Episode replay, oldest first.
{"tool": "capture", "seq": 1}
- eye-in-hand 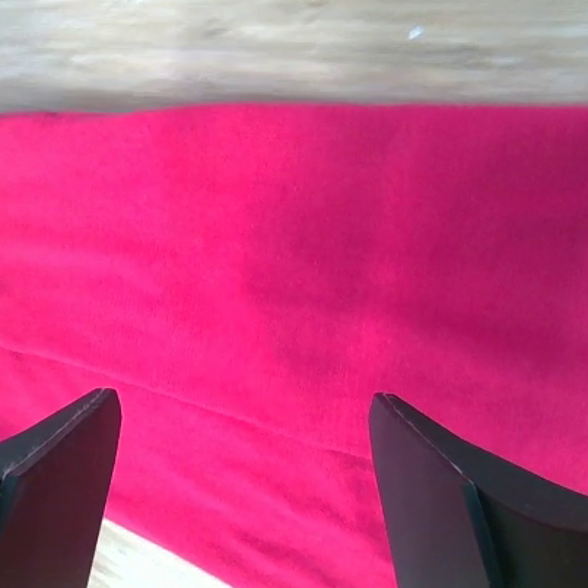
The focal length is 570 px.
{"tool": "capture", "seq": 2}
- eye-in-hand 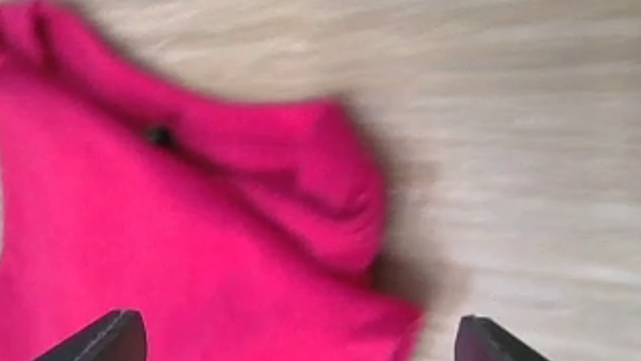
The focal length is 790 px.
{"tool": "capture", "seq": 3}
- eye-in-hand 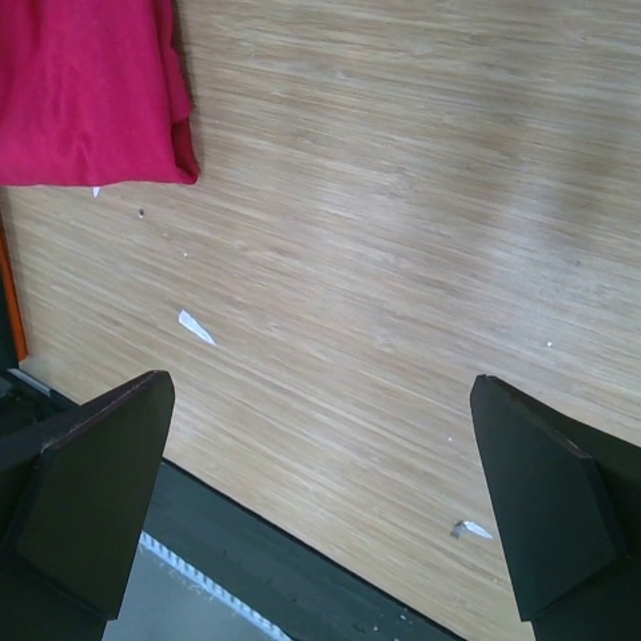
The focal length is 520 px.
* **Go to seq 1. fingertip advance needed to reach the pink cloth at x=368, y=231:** 51 mm.
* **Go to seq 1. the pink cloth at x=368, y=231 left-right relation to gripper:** Right.
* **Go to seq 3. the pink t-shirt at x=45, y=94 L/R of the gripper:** Left.
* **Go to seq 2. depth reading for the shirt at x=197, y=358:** 303 mm.
